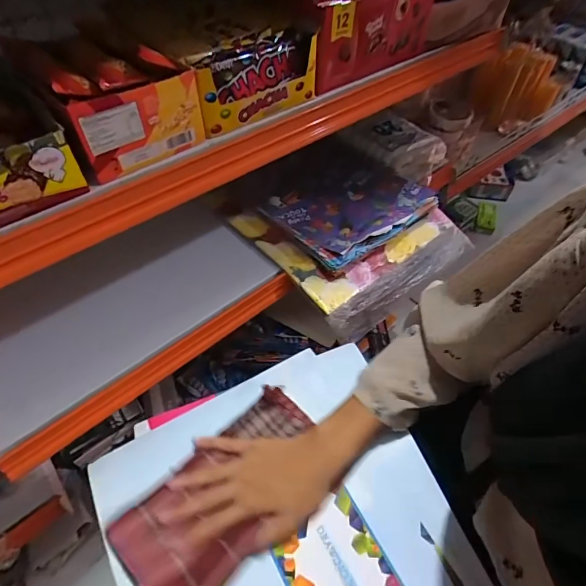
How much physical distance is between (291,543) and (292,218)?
456 millimetres

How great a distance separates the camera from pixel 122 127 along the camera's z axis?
32.7cm

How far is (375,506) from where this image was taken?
1.355 ft

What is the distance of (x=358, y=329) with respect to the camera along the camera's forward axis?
591 mm

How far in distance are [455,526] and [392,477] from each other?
0.245ft

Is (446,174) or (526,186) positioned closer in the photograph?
(446,174)

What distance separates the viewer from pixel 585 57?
1078 millimetres

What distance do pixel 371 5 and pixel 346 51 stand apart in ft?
0.156

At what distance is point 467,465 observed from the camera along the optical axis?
0.430 m

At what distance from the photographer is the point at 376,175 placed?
0.726m

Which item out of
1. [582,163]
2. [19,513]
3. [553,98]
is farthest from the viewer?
[582,163]

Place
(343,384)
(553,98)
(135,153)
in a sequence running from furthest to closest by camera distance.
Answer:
(553,98) > (343,384) > (135,153)

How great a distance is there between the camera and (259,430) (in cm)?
44.9

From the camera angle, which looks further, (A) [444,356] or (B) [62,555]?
(B) [62,555]

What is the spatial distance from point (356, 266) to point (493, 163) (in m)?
0.570

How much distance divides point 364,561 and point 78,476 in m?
0.646

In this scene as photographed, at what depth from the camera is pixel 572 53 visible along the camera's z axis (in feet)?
3.556

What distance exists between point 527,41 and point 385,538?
1204mm

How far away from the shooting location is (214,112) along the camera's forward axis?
37.5cm

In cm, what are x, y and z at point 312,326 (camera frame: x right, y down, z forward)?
(4.6, 7.8, 91.4)

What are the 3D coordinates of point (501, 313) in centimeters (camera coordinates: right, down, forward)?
(16.6, 1.6, 31.3)

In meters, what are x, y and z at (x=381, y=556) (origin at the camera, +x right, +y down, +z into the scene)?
(0.088, 0.262, 0.390)

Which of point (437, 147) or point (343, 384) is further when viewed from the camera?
point (437, 147)
